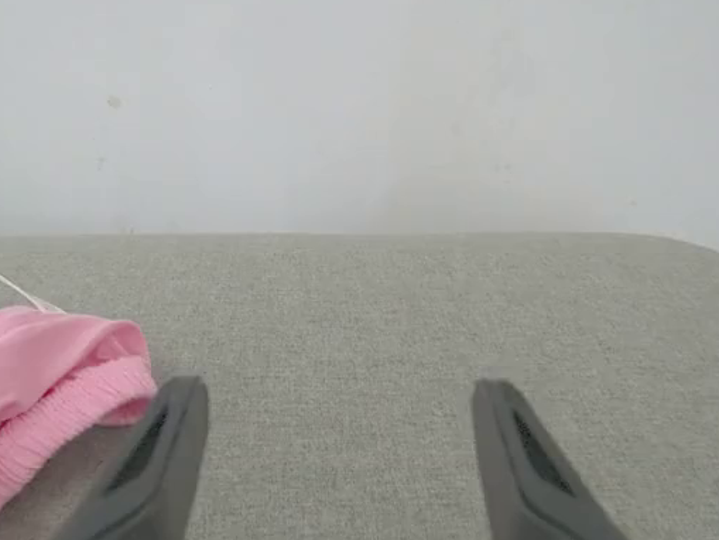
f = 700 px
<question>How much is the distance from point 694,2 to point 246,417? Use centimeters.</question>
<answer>46.8 cm</answer>
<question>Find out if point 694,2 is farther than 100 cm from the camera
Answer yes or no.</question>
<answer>No</answer>
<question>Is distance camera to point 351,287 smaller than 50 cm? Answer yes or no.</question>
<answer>Yes</answer>
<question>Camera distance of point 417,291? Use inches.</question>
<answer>15.3 in</answer>
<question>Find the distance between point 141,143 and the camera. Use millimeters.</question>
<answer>555 mm</answer>
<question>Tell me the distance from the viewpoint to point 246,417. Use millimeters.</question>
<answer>280 mm</answer>
